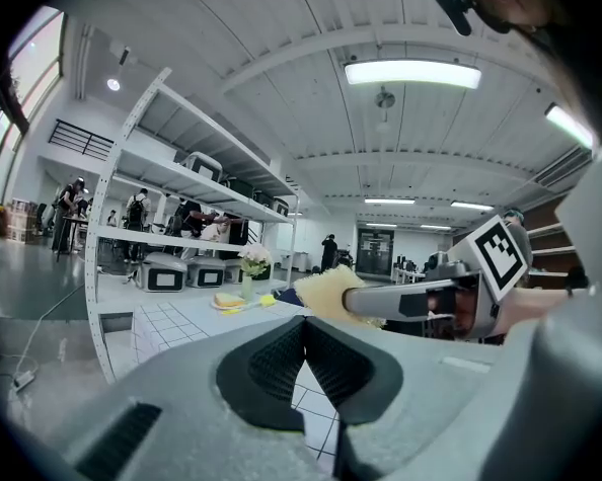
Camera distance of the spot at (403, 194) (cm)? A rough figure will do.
about 361 cm
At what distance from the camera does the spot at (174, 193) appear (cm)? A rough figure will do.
about 114 cm
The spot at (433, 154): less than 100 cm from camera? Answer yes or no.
no
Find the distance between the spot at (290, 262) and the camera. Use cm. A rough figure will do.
about 215 cm
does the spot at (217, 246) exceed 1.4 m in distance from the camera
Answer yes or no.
no
